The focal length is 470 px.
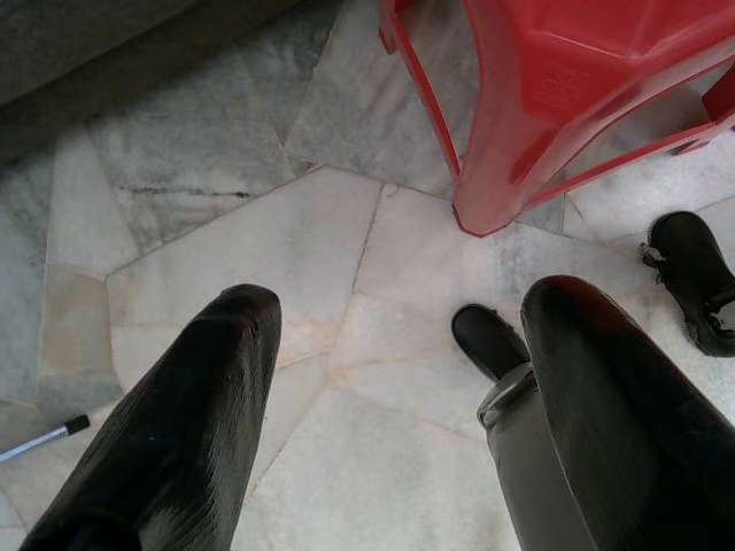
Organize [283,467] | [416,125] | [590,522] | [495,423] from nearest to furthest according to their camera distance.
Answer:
1. [590,522]
2. [495,423]
3. [416,125]
4. [283,467]

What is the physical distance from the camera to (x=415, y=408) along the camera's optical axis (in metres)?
0.654

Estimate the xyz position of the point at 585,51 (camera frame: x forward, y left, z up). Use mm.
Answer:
(195, -91, 96)

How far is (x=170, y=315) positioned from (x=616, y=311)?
2.367ft

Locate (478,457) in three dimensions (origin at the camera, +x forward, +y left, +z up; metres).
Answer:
(0.643, -0.151, -0.249)

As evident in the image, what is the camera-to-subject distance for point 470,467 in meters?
0.645

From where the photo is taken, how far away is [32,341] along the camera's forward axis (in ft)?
2.477

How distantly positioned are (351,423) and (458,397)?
15.7cm

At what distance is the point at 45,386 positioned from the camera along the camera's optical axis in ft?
2.483

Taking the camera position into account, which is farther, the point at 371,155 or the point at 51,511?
the point at 371,155

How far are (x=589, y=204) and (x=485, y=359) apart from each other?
246 mm

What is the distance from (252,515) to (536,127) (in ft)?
2.278

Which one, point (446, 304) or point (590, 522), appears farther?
point (446, 304)

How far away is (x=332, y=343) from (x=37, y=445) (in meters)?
0.521

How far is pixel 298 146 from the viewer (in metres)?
0.662

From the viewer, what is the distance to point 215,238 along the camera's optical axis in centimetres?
69.1

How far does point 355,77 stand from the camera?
64.3 cm

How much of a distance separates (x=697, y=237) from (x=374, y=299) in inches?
16.40

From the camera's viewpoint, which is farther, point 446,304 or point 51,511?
point 446,304

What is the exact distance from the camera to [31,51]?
0.408 m

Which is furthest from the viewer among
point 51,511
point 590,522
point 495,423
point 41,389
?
point 41,389

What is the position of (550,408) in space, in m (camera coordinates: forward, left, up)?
(0.089, -0.035, -0.025)

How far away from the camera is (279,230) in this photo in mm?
675
